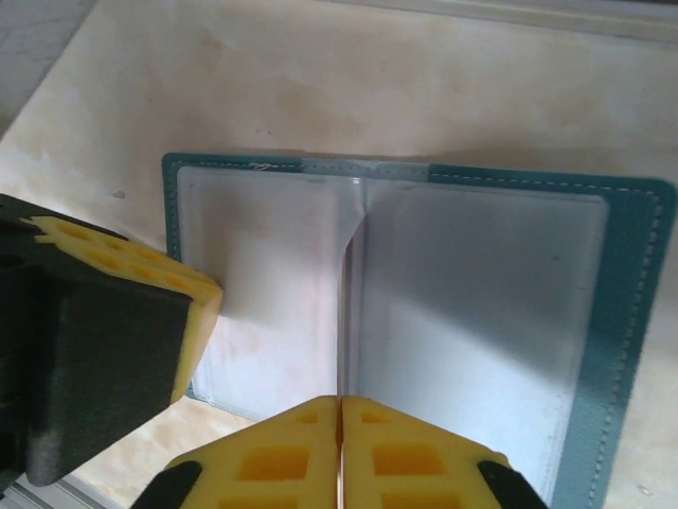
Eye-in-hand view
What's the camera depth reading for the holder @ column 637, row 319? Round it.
Roughly 4 inches

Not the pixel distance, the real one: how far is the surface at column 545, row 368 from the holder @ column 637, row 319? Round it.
Roughly 1 inch

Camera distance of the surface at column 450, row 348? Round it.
Roughly 5 inches

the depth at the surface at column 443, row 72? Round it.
Roughly 5 inches

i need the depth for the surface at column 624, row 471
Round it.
Roughly 5 inches

